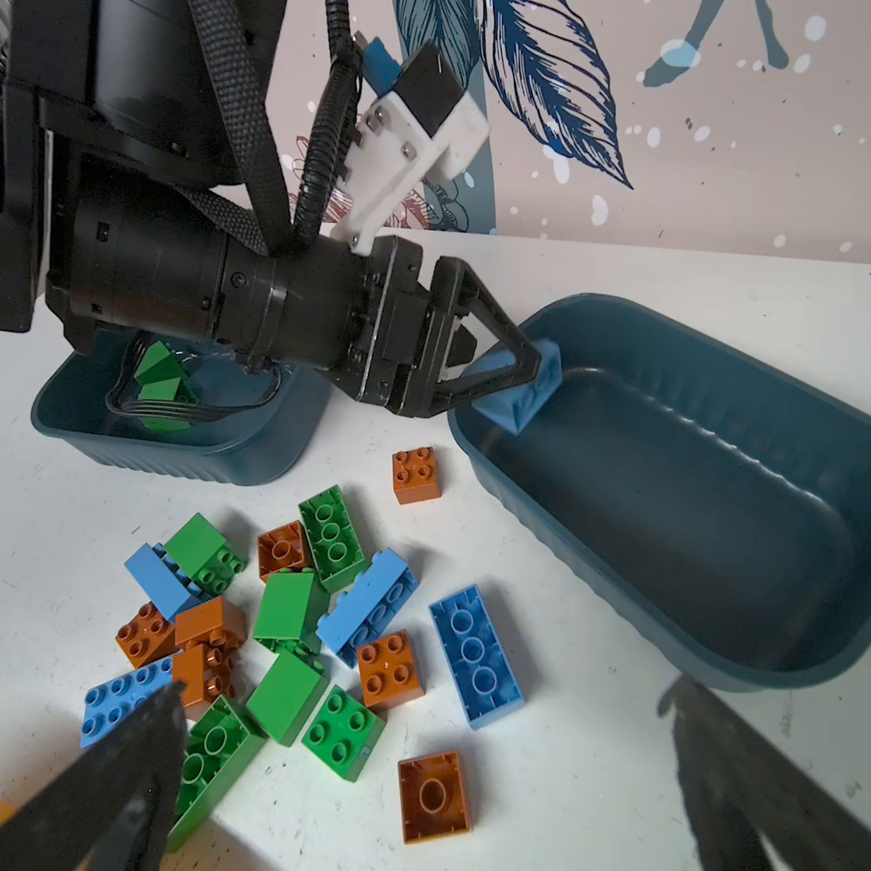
[INFO] TCP aim correction toward the brown square located at x=435, y=814: 0.004 m to the right, 0.177 m down
[INFO] gripper lateral delta to the light blue brick located at x=116, y=697: 0.192 m to the left
[INFO] forward distance from the gripper tips along the approach axis to the brown square located at x=435, y=814: 0.072 m
